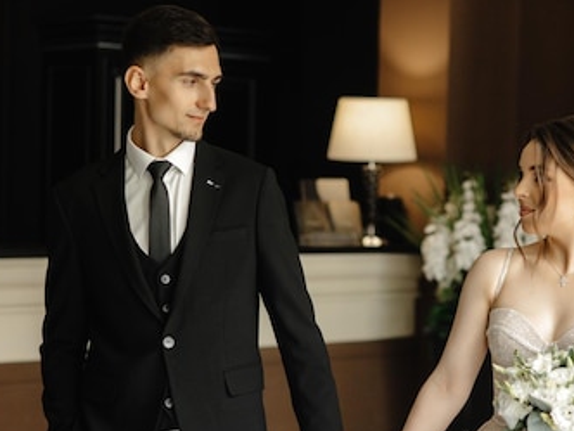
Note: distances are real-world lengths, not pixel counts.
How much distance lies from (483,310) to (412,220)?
4.36 metres

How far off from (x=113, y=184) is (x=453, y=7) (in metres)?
4.58

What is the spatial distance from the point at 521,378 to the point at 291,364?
0.56m

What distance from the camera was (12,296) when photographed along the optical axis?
19.2ft

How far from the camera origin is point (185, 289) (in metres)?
3.20

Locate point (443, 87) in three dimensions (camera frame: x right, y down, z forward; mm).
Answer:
(799, -654, 7621)

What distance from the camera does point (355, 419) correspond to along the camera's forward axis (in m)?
7.03

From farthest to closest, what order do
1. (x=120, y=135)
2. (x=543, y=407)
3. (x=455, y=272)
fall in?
(x=120, y=135), (x=455, y=272), (x=543, y=407)

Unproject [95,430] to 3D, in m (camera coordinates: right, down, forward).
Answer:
(-0.41, 0.46, 3.23)

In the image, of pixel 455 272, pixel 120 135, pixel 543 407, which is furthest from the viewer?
pixel 120 135

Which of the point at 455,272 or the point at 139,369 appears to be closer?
the point at 139,369

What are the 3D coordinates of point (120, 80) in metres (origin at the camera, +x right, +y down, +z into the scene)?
(-0.98, -0.79, 8.93)

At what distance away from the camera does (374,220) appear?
301 inches

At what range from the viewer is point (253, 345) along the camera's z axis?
10.9 feet

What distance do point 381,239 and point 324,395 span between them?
4.47 m

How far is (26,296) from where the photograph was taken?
589 centimetres

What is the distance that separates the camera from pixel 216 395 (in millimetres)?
3218

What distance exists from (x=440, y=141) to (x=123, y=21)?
2194 mm

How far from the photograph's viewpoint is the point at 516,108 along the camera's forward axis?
25.8 feet

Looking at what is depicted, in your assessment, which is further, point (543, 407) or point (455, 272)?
point (455, 272)

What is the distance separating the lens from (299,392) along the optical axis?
332cm

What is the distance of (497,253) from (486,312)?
15 centimetres

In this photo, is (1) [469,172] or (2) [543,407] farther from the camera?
(1) [469,172]
